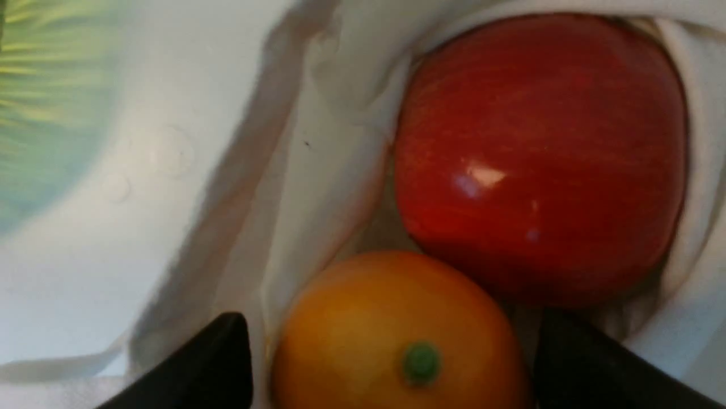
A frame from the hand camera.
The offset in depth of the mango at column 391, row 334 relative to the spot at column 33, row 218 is -11.2 cm.
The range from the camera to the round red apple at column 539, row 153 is 12.1 cm.
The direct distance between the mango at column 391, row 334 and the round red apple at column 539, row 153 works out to 5.5 cm.
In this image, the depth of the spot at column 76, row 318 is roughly 21.9 cm.
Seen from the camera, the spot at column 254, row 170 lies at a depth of 19.7 cm.
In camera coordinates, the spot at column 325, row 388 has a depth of 10.1 cm.
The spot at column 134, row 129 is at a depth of 20.3 cm.
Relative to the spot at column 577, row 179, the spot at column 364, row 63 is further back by 3.5 cm.
